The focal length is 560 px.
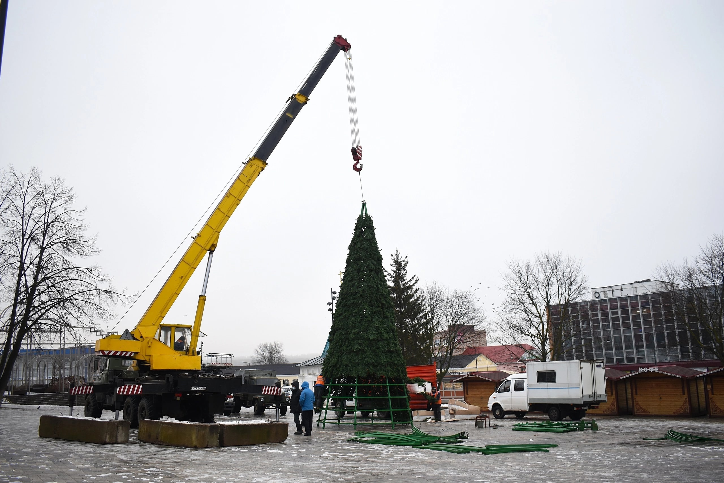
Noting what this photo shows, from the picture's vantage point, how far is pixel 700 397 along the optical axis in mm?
28000

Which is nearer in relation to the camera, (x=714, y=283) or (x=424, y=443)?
(x=424, y=443)

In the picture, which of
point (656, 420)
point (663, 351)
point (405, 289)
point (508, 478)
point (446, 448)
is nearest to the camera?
point (508, 478)

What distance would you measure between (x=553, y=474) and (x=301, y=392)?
9.29 metres

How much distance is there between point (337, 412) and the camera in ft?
69.6

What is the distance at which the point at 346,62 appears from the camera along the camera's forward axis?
22906 mm

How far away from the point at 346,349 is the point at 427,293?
27453mm

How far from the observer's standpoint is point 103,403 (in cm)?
2059

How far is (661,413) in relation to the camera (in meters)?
28.2

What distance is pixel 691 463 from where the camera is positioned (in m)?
10.7

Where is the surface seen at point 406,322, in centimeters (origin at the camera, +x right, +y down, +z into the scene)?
(352, 637, 4394)

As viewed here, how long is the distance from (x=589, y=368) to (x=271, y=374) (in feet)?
51.9

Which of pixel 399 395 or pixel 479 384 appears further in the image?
pixel 479 384

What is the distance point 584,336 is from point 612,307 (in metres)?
27.1

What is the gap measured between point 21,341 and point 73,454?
75.9 ft

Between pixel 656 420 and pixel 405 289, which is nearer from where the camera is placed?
pixel 656 420

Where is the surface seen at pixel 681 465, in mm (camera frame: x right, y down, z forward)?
(6022, 4217, 10484)

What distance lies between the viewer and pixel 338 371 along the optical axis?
20.2 metres

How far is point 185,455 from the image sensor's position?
1134 centimetres

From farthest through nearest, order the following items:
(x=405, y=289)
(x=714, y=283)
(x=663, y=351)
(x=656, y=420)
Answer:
1. (x=663, y=351)
2. (x=405, y=289)
3. (x=714, y=283)
4. (x=656, y=420)

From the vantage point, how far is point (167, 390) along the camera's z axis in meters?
17.0

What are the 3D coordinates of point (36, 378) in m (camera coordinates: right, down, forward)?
(-39.89, 16.75, 68.06)

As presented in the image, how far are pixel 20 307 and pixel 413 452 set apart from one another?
27.5 metres
